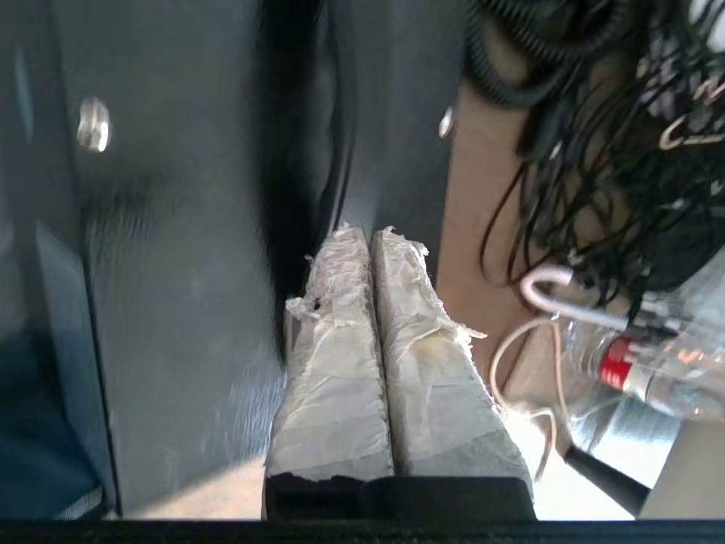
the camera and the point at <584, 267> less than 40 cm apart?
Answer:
No.
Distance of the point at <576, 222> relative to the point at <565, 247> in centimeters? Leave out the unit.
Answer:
3.1
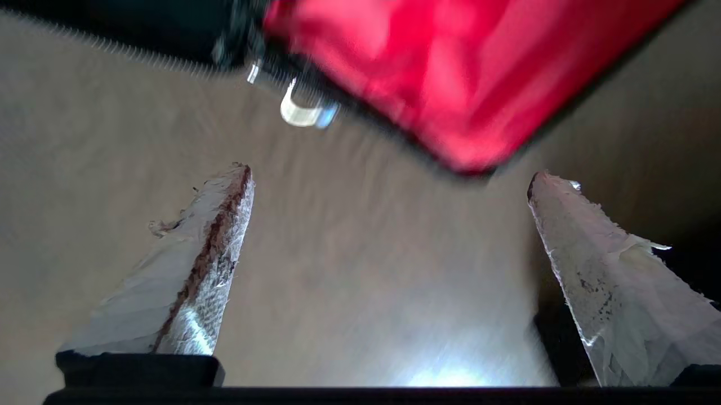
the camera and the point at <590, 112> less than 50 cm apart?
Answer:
Yes.
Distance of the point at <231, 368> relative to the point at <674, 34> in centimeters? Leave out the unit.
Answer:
49.2
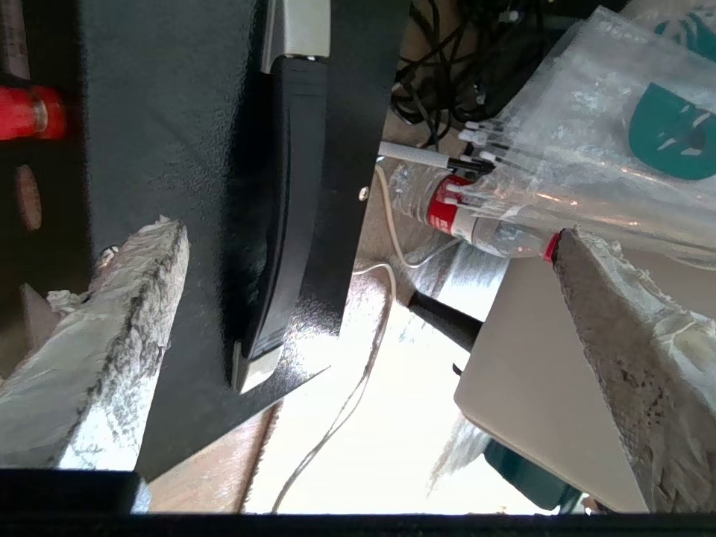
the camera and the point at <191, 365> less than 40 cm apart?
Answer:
Yes.
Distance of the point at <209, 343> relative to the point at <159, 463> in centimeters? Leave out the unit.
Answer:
7.2
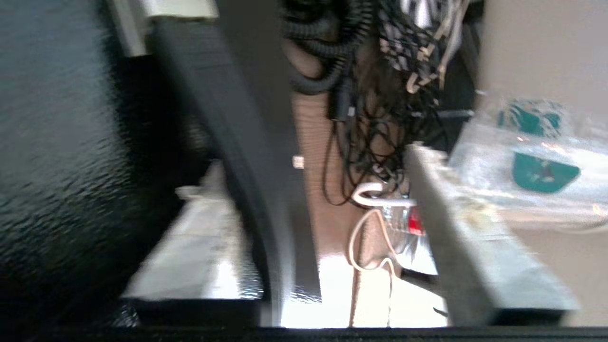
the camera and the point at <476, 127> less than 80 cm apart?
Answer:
Yes.
